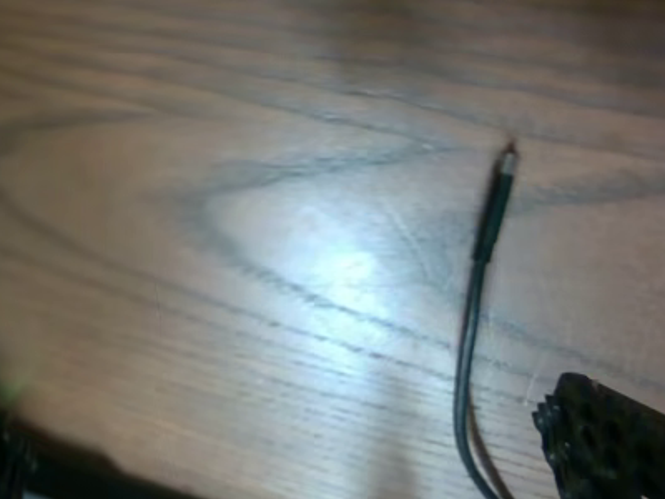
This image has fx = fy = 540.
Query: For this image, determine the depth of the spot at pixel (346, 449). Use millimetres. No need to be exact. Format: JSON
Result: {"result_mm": 245}
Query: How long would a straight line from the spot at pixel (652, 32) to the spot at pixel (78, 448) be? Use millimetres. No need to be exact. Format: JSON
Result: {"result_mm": 315}
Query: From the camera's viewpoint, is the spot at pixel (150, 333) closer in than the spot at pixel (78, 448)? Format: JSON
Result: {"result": true}
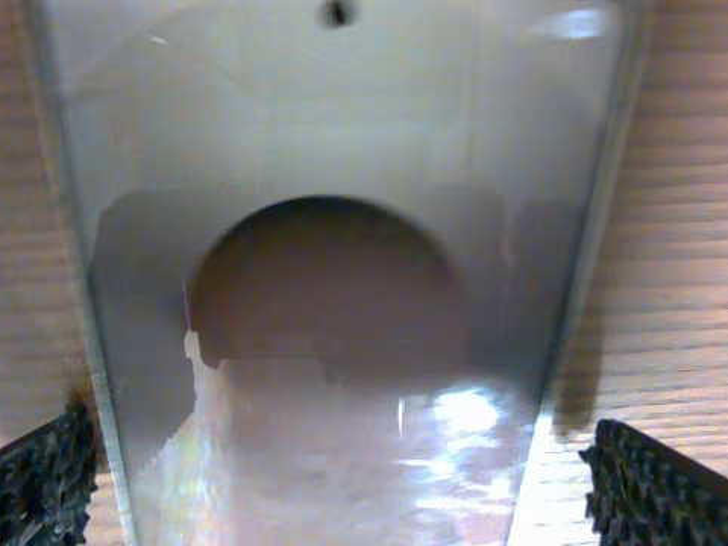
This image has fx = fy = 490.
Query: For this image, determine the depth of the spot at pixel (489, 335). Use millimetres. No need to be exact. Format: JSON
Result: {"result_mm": 90}
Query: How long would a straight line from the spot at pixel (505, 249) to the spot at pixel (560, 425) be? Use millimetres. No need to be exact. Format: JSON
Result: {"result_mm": 41}
